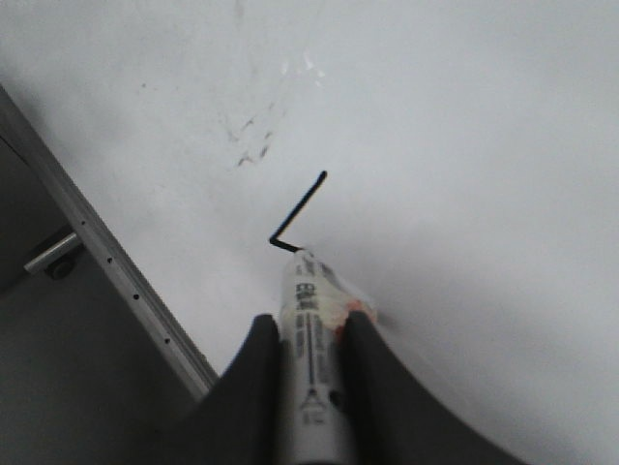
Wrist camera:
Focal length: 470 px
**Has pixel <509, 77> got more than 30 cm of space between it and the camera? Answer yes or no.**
No

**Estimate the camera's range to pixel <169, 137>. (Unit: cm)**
Estimated at 23.7 cm.

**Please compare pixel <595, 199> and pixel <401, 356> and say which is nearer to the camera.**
It's pixel <595, 199>.

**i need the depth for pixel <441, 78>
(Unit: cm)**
The depth is 15.7 cm.

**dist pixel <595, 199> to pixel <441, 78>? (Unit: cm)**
~6.0 cm

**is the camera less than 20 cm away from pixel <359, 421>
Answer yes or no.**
Yes

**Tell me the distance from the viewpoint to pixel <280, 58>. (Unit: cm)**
Looks like 19.4 cm.

